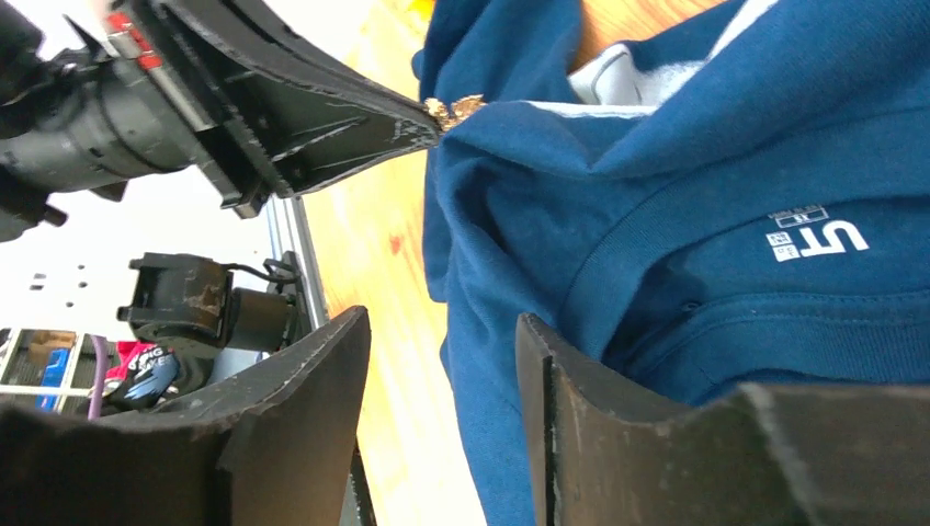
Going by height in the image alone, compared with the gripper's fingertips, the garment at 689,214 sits higher.
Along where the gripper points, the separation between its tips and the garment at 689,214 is 23 millimetres.
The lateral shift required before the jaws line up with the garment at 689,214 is 77 millimetres to the right.
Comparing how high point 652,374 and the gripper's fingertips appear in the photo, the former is lower.
